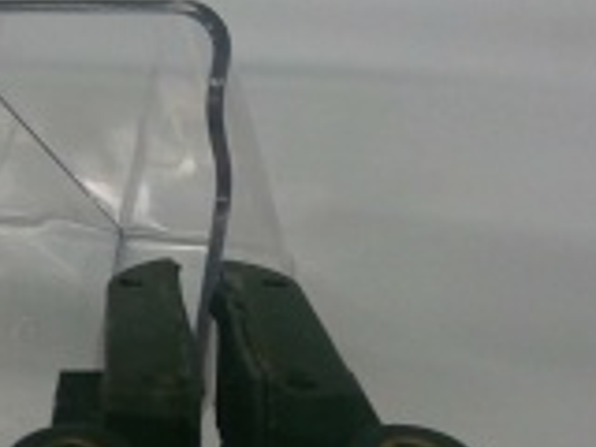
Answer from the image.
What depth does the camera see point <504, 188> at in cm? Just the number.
19.4
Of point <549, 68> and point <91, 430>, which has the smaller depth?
point <91, 430>
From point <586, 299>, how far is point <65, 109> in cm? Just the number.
13.2
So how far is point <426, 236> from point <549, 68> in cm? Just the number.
4.7
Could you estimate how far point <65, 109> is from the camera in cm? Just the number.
21.0
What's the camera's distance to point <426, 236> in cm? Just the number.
19.2
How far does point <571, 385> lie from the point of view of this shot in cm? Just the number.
18.0
